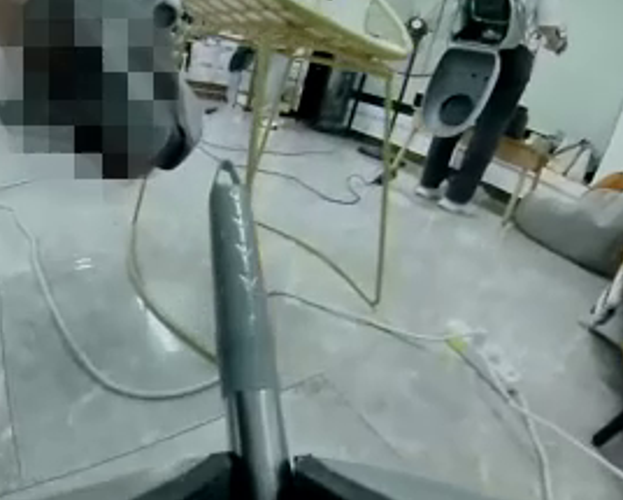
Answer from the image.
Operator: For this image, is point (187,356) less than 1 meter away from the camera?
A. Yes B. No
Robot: A. Yes
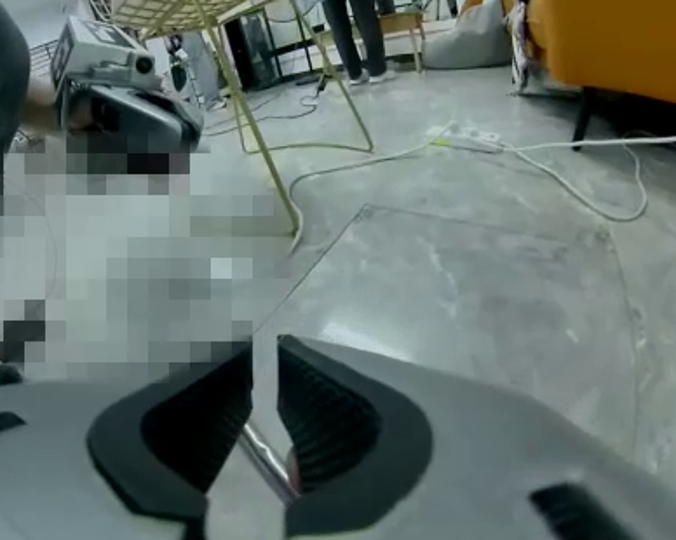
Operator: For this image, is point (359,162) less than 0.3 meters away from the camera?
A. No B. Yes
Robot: A. No
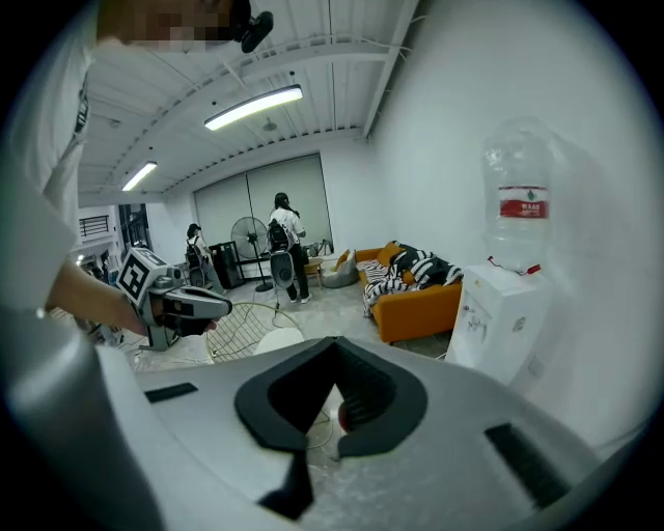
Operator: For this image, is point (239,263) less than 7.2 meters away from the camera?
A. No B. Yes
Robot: B. Yes
